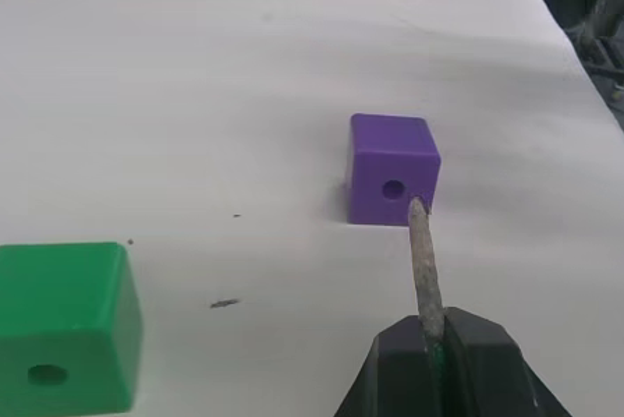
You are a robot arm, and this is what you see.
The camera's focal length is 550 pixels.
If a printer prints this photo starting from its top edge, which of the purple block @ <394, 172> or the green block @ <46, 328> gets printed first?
the purple block
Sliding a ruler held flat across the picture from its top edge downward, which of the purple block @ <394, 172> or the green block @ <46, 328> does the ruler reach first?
the purple block
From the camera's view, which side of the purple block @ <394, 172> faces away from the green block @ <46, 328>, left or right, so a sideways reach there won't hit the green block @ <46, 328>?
right
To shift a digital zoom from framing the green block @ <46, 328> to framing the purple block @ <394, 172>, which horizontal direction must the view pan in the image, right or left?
right
